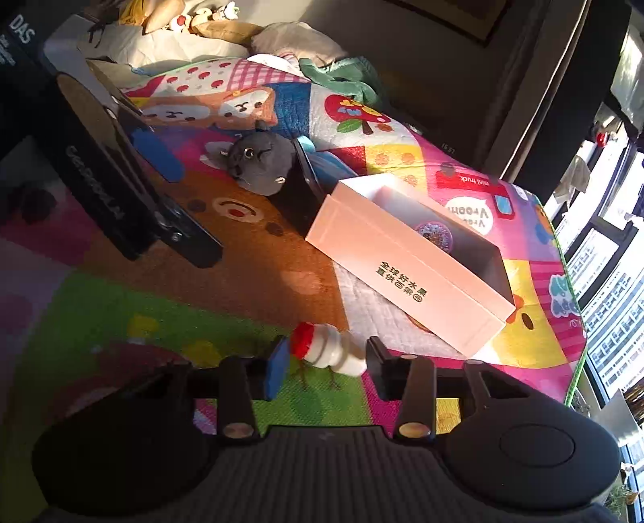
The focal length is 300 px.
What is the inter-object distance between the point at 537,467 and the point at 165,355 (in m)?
0.16

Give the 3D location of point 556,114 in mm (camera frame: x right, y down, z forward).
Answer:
(820, -556, 711)

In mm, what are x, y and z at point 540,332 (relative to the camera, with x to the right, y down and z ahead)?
(338, 95, 374)

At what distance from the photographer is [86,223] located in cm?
16.8

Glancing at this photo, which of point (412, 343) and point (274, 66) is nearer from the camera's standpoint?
point (412, 343)

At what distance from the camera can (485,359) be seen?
270mm

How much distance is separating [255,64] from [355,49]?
671mm

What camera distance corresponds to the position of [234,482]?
0.04m

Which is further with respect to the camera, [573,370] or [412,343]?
[573,370]

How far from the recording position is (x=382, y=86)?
92.9 cm

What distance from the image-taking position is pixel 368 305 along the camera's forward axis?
255 mm

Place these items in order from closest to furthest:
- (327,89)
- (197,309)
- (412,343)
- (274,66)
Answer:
1. (197,309)
2. (412,343)
3. (327,89)
4. (274,66)

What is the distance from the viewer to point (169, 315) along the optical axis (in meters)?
0.15

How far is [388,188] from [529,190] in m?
0.81

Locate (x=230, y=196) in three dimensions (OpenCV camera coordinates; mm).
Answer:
(-98, -78, 297)

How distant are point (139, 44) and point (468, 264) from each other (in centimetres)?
194.6

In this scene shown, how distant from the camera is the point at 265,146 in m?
0.28

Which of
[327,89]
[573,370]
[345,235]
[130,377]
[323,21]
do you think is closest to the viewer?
[130,377]

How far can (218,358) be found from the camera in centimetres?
15.0

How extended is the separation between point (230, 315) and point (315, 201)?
165 millimetres

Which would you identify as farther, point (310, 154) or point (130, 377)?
point (310, 154)

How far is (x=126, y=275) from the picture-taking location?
6.22 inches

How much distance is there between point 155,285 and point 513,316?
454 millimetres
